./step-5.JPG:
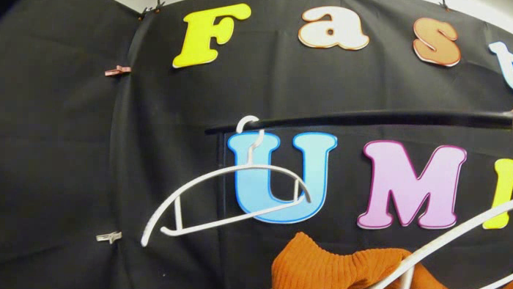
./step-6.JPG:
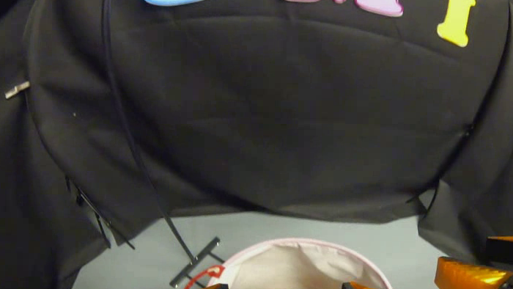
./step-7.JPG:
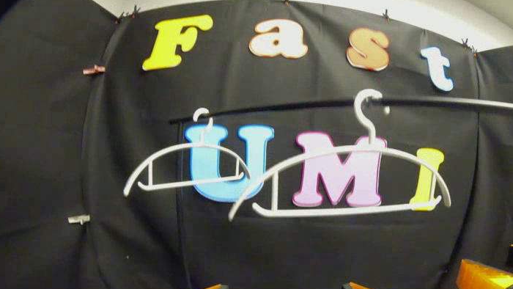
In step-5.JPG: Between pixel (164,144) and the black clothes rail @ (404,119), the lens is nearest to the black clothes rail @ (404,119).
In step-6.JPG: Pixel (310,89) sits 67 cm from the camera.
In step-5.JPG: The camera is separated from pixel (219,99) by 77 cm.
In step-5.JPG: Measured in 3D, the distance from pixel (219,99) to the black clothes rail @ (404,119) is 64 cm.
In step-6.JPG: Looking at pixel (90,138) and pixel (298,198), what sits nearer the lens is pixel (90,138).
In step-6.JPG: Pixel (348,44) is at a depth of 57 cm.
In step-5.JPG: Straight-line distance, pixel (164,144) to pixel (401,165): 80 cm.
